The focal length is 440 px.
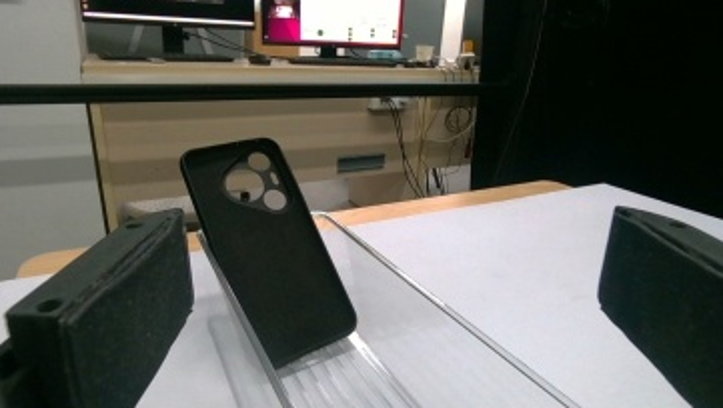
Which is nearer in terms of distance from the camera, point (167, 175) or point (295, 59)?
point (167, 175)

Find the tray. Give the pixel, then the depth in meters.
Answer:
(443, 343), 0.228 meters

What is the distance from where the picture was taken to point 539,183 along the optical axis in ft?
2.573

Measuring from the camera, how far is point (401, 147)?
5.795 feet

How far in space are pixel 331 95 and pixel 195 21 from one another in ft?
2.539

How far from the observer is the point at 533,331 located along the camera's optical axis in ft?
1.111

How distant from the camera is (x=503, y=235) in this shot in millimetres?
505

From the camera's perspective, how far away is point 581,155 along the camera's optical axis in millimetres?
1519

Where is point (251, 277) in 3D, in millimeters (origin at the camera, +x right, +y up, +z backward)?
(-75, -49, -292)

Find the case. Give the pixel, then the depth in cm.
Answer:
(267,249), 30.7 cm

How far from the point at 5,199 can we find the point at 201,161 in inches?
46.92

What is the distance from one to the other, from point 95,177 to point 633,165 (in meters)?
1.622

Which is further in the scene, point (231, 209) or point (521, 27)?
point (521, 27)

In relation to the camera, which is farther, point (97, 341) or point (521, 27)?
point (521, 27)

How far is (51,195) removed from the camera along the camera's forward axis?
1.199 meters

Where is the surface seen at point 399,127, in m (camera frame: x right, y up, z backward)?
(0.149, 0.305, -1.723)

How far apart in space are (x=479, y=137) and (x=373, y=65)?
529 millimetres

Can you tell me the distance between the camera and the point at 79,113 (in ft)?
3.848

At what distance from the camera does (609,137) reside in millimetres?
1416
